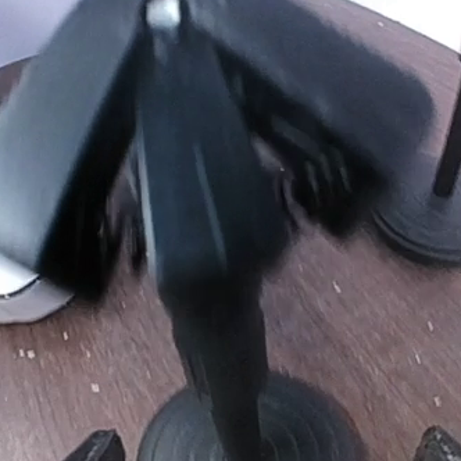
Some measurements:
What's the sideways direction that gets the gripper clear of the white bowl at pixel <13, 303>? -> Right
Advancing 8 centimetres: do the gripper fingertips stop short of the white bowl at pixel <13, 303>? Return a boolean. -> True
